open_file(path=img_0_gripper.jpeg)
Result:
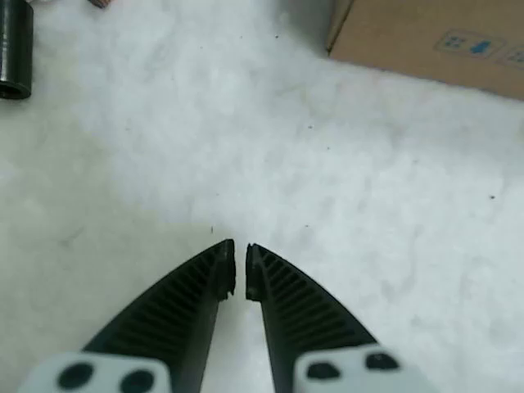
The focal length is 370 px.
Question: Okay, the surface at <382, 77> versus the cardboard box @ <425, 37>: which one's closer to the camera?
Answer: The cardboard box @ <425, 37>.

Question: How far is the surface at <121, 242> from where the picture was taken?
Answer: 133 mm.

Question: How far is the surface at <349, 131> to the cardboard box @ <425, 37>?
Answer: 38 mm.

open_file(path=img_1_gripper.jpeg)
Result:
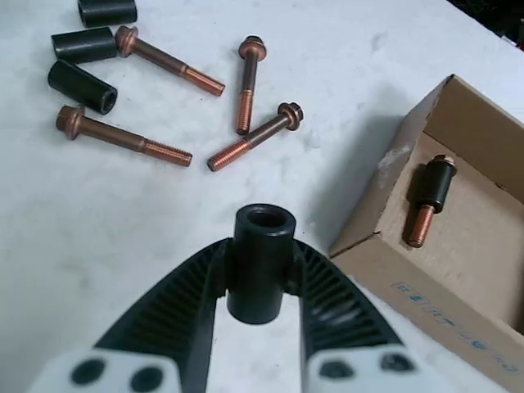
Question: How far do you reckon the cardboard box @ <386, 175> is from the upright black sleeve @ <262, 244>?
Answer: 128 mm.

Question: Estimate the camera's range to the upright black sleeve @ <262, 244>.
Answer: 114 mm.

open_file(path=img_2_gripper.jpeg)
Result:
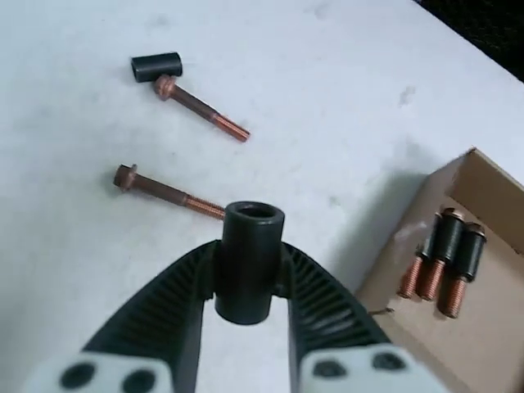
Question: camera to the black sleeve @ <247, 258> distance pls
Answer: 120 mm.

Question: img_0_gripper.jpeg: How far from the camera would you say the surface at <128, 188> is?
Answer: 135 mm.

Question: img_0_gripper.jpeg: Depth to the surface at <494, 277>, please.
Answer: 130 mm.

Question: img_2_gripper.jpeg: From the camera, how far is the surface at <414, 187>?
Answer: 298 mm.

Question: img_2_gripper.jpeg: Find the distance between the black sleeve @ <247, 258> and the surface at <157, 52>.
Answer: 229 mm.

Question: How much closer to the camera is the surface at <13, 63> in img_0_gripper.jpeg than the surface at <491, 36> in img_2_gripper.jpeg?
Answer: 323 mm.

